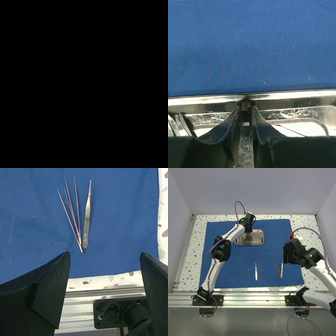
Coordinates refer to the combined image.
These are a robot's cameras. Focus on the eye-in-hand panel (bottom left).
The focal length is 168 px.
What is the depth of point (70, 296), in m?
0.372
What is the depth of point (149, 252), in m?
0.356
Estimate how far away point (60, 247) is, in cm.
33.9
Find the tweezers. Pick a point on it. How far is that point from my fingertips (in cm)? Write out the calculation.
Where the fingertips would meet: at (105, 256), depth ≈ 14.9 cm
Tweezers: at (87, 214), depth ≈ 32.5 cm
Ahead = object depth - fingertip depth = 32.5 - 14.9 = 17.6 cm
Right of the fingertips ≈ -3.6 cm
Down from the fingertips ≈ -6.0 cm
Distance = sqrt(ahead^2 + right^2 + down^2) = sqrt(17.6^2 + (-3.6)^2 + (-6.0)^2) = 18.9 cm
